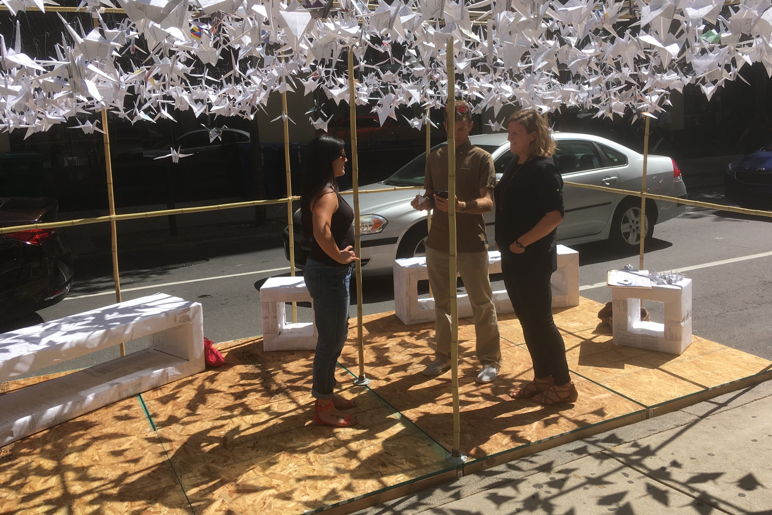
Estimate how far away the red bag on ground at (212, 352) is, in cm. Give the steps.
Opposite edges: (207, 338), (209, 366)
Real span ≈ 22.0 cm
Span in the image = √((209 - 207)² + (366 - 338)²) = 28 px
Focal length ≈ 660 px
Distance from the camera = focal length × real span / span in the image = 660 × 22.0 / 28 = 518.6 cm
